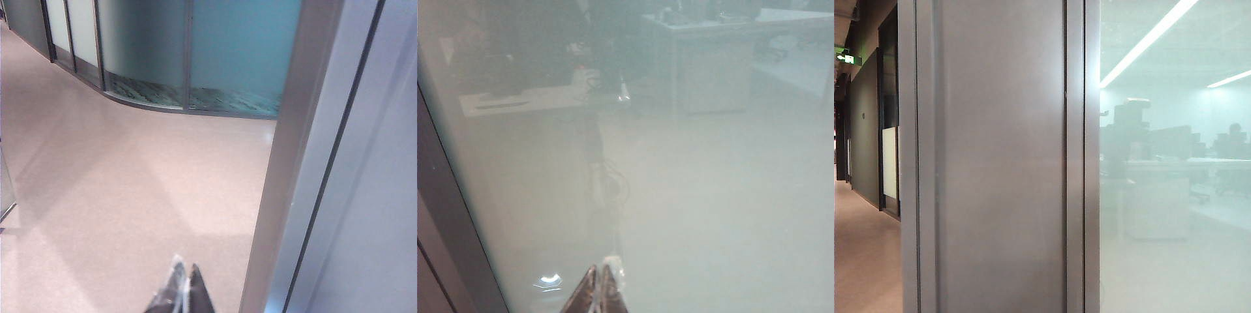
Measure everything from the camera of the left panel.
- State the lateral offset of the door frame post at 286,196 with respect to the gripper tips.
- 7.9 cm to the right
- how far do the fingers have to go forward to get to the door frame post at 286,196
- 17.1 cm
